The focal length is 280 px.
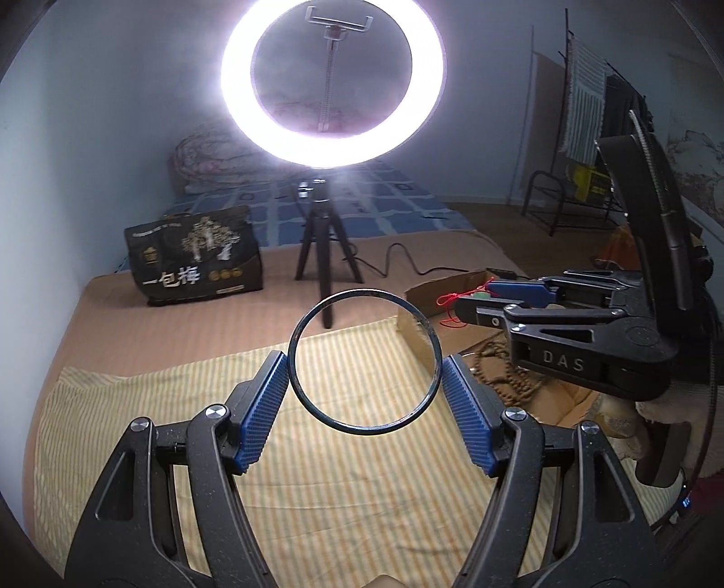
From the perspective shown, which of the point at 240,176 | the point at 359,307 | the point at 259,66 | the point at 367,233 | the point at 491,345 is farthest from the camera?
the point at 240,176

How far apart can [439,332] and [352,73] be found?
35.0 cm

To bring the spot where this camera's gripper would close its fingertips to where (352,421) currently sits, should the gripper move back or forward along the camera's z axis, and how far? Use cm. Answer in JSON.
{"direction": "forward", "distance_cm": 14.3}

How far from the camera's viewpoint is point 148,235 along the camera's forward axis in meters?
0.343

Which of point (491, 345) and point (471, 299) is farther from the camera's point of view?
point (491, 345)

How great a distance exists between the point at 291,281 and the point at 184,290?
0.191m

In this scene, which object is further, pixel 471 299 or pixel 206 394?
pixel 206 394

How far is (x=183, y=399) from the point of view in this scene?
10.56 inches

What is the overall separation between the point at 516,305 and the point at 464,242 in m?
0.525

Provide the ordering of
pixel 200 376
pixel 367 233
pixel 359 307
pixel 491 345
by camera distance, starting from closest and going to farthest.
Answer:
pixel 200 376 → pixel 491 345 → pixel 359 307 → pixel 367 233

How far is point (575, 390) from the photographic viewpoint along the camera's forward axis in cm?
27.0

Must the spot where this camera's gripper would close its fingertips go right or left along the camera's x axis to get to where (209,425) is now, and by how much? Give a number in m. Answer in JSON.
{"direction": "left", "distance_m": 0.045}

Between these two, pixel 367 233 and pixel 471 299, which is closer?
pixel 471 299

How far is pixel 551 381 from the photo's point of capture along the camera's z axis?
29.9cm

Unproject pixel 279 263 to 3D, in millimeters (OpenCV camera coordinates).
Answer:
(-160, -44, 521)

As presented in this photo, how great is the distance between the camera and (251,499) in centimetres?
19.1

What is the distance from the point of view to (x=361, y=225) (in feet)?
2.291

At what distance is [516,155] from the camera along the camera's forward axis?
5.620 ft

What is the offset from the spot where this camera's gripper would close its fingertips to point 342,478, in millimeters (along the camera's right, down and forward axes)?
(-19, 149, 90)

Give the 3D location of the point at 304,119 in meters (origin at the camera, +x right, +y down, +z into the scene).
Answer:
(-0.069, -0.197, 0.284)

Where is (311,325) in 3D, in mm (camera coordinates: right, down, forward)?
(-74, 58, 398)

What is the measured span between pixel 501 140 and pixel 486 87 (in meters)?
0.413

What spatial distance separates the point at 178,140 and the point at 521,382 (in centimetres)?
129.1

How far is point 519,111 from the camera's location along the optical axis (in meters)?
1.503

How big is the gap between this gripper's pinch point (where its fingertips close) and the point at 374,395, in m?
0.194

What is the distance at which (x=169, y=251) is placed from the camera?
36.7 cm

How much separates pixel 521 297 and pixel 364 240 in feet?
1.502
